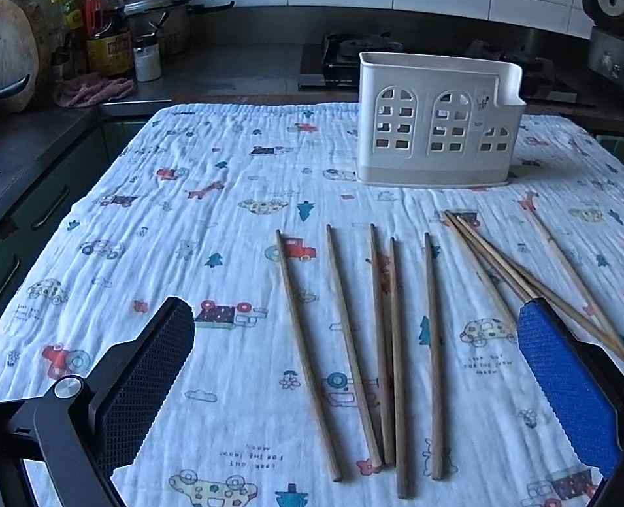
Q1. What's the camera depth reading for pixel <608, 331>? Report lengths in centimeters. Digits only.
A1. 27.0

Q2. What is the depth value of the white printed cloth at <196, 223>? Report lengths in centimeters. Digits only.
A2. 40.1

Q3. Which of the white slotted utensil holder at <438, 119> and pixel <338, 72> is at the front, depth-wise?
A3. white slotted utensil holder at <438, 119>

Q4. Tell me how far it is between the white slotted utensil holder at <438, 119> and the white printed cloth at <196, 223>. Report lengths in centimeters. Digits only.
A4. 27.9

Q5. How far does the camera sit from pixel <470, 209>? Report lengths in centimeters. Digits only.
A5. 41.2

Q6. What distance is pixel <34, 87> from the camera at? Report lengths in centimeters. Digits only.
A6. 67.2

